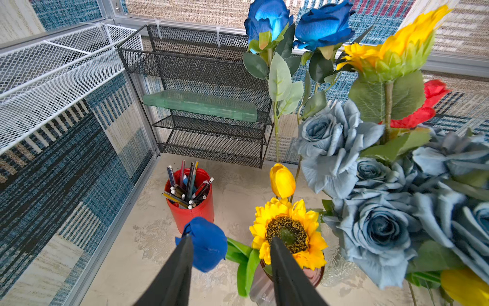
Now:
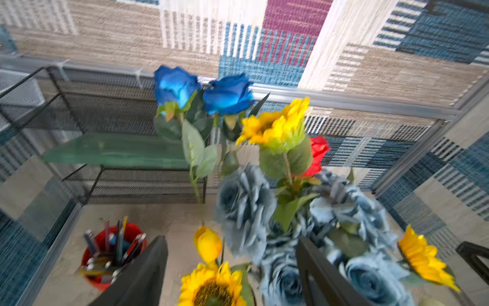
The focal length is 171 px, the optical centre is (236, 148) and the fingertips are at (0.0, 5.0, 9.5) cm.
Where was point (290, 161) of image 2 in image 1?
[393, 101]
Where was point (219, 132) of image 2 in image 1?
[304, 74]
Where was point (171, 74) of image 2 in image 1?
[268, 4]
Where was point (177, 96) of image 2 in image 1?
[271, 27]
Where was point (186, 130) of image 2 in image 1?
[276, 63]
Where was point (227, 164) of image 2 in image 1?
[311, 105]
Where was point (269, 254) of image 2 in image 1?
[358, 193]
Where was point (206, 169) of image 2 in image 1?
[290, 106]
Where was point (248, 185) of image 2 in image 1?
[344, 115]
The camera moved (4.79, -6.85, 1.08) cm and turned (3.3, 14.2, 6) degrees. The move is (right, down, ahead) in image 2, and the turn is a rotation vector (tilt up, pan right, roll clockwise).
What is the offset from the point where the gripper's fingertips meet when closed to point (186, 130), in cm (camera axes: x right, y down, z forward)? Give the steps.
In image 1: (276, 63)
Lens distortion: small, but non-square pixels can throw off triangulation
Depth ~ 21.5 cm
Right of the camera ~ -6.3 cm
Down from the camera ~ -2.1 cm
Offset = (right, down, depth) - fingertips = (-6.3, -2.1, 21.5) - (0.0, 5.0, 9.5) = (-6.3, -7.1, 12.0) cm
Between the fingers? no
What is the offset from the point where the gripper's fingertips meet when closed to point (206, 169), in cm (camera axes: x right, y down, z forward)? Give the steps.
In image 1: (290, 106)
Lens distortion: small, but non-square pixels can throw off triangulation
Depth ~ 22.9 cm
Right of the camera ~ -4.0 cm
Down from the camera ~ 2.6 cm
Offset = (right, down, depth) - fingertips = (-4.0, 2.6, 22.9) - (0.0, 5.0, 9.5) = (-4.0, -2.4, 13.4) cm
Between the fingers? no
